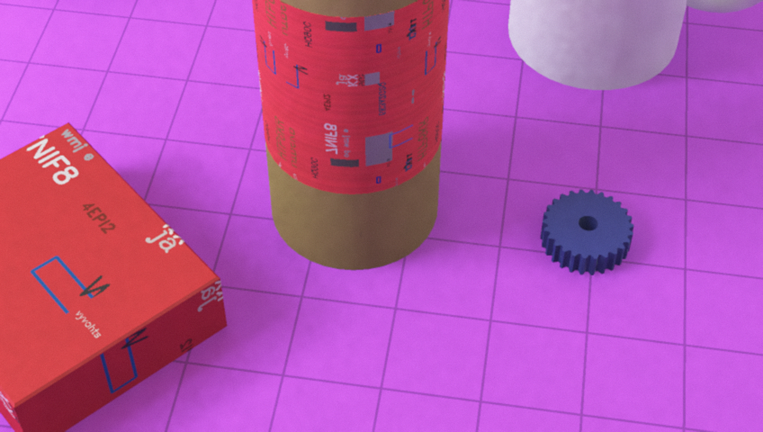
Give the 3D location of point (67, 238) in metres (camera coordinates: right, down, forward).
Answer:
(-0.102, 0.007, 0.432)

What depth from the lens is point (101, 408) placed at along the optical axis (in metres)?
0.42

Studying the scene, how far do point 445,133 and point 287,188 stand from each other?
8.5 centimetres

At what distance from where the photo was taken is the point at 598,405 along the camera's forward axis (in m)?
0.42

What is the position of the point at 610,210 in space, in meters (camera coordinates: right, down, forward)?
(0.080, -0.002, 0.465)

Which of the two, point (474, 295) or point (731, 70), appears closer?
point (474, 295)

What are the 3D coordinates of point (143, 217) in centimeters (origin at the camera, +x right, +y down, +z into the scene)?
(-7.9, 0.0, 43.8)

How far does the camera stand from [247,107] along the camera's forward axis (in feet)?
1.68

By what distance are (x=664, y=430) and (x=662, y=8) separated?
0.535ft

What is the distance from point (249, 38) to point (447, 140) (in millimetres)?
96

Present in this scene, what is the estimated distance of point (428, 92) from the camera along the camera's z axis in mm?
411

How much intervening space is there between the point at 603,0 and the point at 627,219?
0.08m

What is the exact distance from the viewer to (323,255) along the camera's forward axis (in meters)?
0.46

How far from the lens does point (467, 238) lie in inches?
18.46

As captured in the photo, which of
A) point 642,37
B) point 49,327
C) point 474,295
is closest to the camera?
point 49,327

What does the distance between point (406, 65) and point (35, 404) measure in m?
0.15

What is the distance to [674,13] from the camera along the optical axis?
0.50 m

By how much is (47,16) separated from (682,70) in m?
0.26

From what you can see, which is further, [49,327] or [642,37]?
[642,37]

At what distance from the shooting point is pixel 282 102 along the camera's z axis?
409mm

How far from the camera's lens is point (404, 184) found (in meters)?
0.43

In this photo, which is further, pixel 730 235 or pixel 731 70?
pixel 731 70

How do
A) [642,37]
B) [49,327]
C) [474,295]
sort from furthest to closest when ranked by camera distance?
[642,37] → [474,295] → [49,327]
